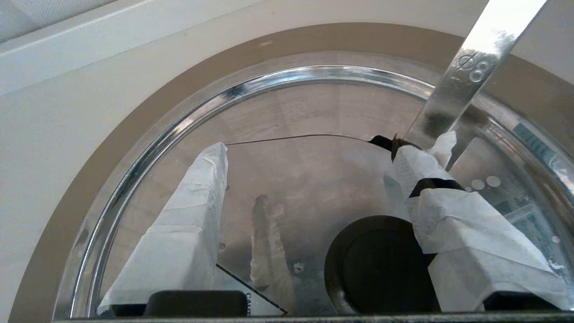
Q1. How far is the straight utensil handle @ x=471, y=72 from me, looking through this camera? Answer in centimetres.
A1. 10.6 centimetres

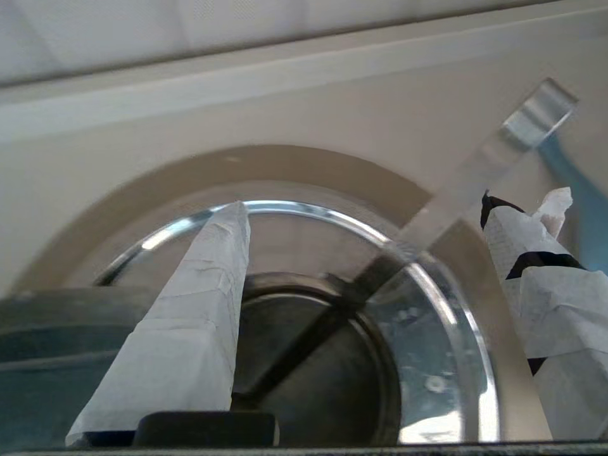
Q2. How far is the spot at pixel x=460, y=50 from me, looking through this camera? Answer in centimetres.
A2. 30.1 centimetres

